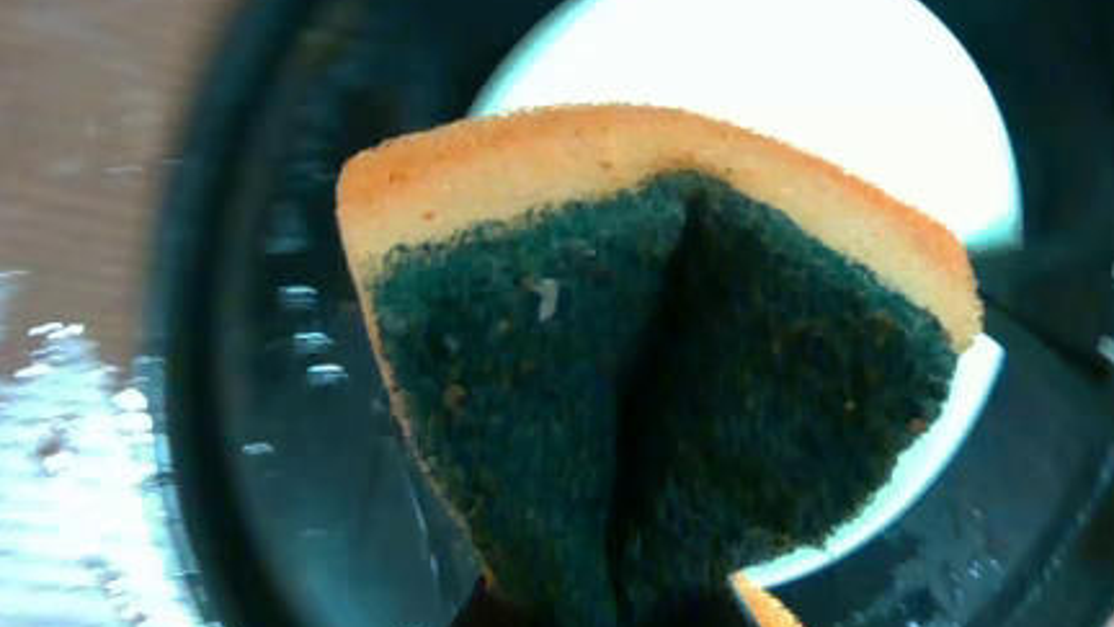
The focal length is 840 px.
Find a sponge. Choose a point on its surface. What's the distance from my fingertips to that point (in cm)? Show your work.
Where the fingertips would meet: at (593, 537), depth ≈ 9.5 cm
Sponge: at (674, 316), depth ≈ 6.7 cm
Ahead = object depth − fingertip depth = 6.7 − 9.5 = -2.8 cm
Right of the fingertips ≈ 0.7 cm
Down from the fingertips ≈ -2.8 cm
Total distance = √(ahead² + right² + down²) = √((-2.8)² + 0.7² + (-2.8)²) = 4.0 cm
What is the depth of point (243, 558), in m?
0.22
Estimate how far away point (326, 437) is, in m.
0.22
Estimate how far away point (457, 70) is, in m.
0.22
